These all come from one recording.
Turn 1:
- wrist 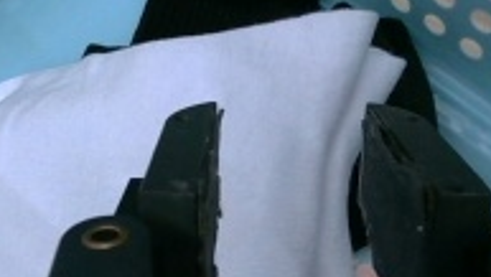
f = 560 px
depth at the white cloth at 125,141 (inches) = 6.9
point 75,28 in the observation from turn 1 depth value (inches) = 9.5
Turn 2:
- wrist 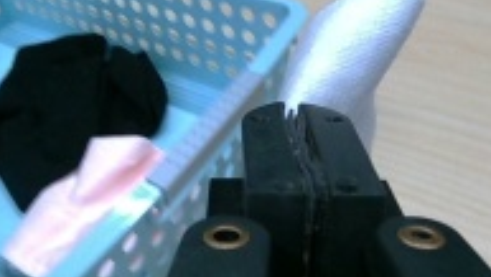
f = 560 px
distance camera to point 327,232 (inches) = 3.1
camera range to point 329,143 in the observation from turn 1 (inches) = 6.3
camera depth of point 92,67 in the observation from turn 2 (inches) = 15.0
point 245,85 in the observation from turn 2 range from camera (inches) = 10.2
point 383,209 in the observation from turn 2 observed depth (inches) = 3.0
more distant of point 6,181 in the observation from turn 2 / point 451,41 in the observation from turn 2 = point 451,41 in the observation from turn 2
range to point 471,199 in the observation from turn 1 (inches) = 2.8
